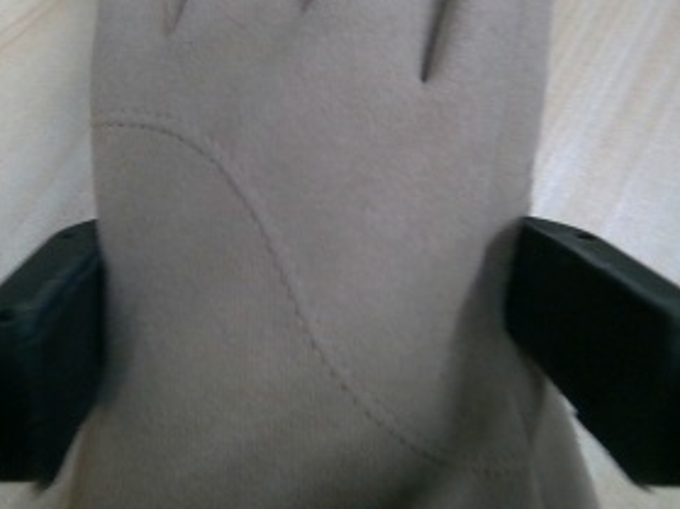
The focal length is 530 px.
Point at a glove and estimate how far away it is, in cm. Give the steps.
Pixel: (318, 91)
Edge pixels: (101, 216), (517, 216)
Size in pixels = 517 − 101 = 416 px
Physical size ≈ 7.5 cm
Depth = focal length × physical size / size in pixels = 530 × 7.5 / 416 = 9.6 cm
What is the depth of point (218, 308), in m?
0.09
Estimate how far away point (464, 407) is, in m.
0.09
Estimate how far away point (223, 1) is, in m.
0.10
